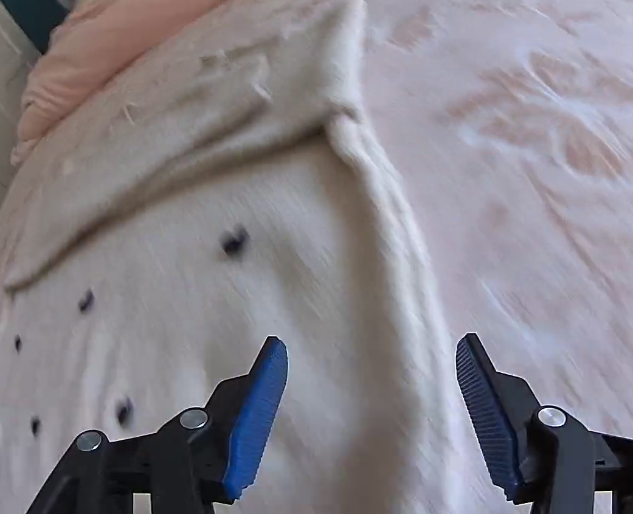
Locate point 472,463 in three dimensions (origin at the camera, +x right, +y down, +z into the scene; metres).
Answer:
(0.059, 0.082, 0.123)

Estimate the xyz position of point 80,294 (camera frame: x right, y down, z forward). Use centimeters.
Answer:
(-22.8, 3.6, 30.9)

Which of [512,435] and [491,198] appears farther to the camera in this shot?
[491,198]

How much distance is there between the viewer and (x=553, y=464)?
2.13 inches

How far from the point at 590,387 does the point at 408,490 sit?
0.278 feet

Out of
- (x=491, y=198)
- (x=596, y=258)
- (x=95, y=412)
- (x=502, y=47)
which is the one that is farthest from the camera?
(x=502, y=47)

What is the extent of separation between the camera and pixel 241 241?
0.236 m

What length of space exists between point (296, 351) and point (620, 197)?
18.7 cm

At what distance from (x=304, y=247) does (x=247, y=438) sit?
5.48 inches

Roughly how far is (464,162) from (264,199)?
12.8cm

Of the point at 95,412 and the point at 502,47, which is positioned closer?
the point at 95,412

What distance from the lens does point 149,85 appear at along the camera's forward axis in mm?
580

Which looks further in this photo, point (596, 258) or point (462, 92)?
point (462, 92)

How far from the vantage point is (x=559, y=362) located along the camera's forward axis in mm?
128

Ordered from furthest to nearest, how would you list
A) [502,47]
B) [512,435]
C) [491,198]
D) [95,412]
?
[502,47]
[95,412]
[491,198]
[512,435]

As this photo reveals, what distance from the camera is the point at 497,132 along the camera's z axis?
8.07 inches

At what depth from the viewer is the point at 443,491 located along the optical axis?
0.117m

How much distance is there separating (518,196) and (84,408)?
32.7cm

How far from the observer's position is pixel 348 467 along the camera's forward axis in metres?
0.139

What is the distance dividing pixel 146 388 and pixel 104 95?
2.647 feet

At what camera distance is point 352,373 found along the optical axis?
0.517 feet

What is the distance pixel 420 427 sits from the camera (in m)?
0.131

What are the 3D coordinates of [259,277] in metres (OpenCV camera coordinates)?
(-0.033, 0.011, 0.216)
